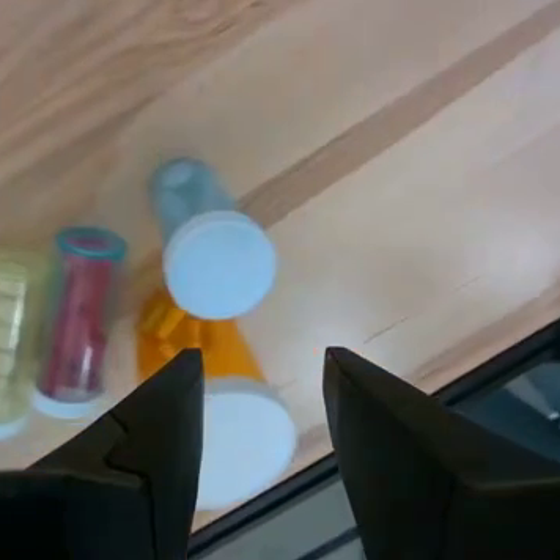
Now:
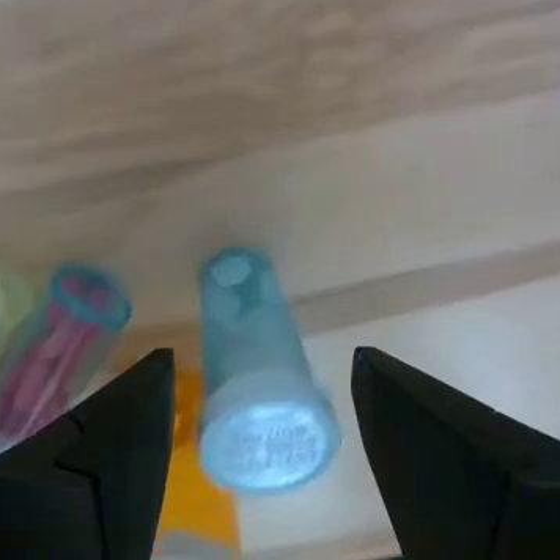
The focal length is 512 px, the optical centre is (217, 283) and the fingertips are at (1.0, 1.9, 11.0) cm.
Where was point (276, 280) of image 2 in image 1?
[216, 181]
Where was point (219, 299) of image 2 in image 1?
[171, 200]
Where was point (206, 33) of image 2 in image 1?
[103, 3]
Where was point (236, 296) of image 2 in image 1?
[185, 198]
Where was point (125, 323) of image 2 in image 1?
[124, 254]
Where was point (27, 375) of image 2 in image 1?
[67, 327]
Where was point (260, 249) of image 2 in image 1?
[197, 157]
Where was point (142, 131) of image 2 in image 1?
[81, 99]
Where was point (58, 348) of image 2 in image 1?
[83, 296]
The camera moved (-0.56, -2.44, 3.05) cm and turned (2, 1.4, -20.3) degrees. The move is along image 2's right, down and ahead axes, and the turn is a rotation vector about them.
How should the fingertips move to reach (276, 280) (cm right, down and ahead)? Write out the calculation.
Match in image 1: (216, 181)
Lens distortion: small
With the camera's turn undone = (216, 181) rotated by (-2, -1.4, 20.3) degrees = (236, 203)
Shift in y = 203 - 280 = -77 px
Pixels from centre = 203 - 283 = -80 px
Depth = (focal length · move down - pixels from centre · move ahead) / shift = (512 · (-2.44) - (-80) · 3.05) / (-77) = (-1249.28 - (-244)) / (-77) = -1005.28 / (-77) = 13.1 cm
Right of the camera = (x - centre x) · depth / focal length = (276 - 217) · 13.1 / 512 = 1.5 cm
Down from the camera = (y - centre y) · depth / focal length = (280 - 283) · 13.1 / 512 = -0.1 cm
From the fingertips = (right, down, depth) - fingertips = (1.5, -0.1, 13.1) - (1.0, 1.9, 11.0) = (0.5, -2.0, 2.1) cm
Between the fingers? no
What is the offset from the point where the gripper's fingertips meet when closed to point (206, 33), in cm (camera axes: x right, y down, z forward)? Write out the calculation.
Match in image 1: (103, 3)
Lens distortion: small, but there's too little parallax to triangulate reliably
Depth by eye ≈ 11.3 cm
Right of the camera = (x - centre x) · depth / focal length = (206 - 217) · 11.3 / 512 = -0.2 cm
Down from the camera = (y - centre y) · depth / focal length = (33 - 283) · 11.3 / 512 = -5.5 cm
From the fingertips = (right, down, depth) - fingertips = (-0.2, -5.5, 11.3) - (1.0, 1.9, 11.0) = (-1.2, -7.4, 0.3) cm
Between the fingers? no
